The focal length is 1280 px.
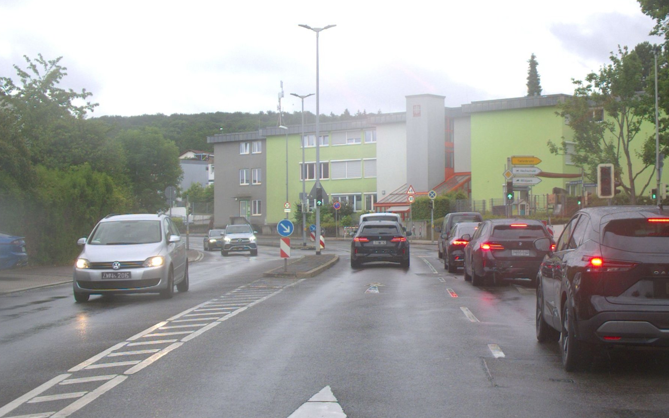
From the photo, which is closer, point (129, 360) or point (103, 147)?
point (129, 360)

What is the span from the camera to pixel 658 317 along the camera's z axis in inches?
446

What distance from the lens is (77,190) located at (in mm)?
42161

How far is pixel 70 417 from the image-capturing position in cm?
907

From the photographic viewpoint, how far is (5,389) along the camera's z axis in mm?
10649

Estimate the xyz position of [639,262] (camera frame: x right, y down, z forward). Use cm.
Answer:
(270, 47, 1135)

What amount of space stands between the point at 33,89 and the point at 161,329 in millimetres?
59759

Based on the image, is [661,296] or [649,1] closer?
[661,296]

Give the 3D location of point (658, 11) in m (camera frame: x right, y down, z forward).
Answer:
(8.26, -5.00, 32.63)

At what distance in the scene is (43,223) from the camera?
38.7 metres

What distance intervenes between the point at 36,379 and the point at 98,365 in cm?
98

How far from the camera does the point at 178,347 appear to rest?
45.4 feet

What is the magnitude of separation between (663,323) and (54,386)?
5293 millimetres

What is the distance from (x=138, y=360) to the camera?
41.0 ft

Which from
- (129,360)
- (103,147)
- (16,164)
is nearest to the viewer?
(129,360)

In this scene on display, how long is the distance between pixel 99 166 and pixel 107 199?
1.42 meters

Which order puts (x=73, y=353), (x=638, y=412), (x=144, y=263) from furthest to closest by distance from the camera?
(x=144, y=263) → (x=73, y=353) → (x=638, y=412)

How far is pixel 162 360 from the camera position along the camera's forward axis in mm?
12571

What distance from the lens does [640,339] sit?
1129 cm

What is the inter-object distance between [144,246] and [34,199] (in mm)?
14608

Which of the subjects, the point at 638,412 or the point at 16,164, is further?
the point at 16,164

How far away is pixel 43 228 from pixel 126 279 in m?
16.6

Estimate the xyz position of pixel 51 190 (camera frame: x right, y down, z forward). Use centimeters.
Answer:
(-849, -55, 3843)
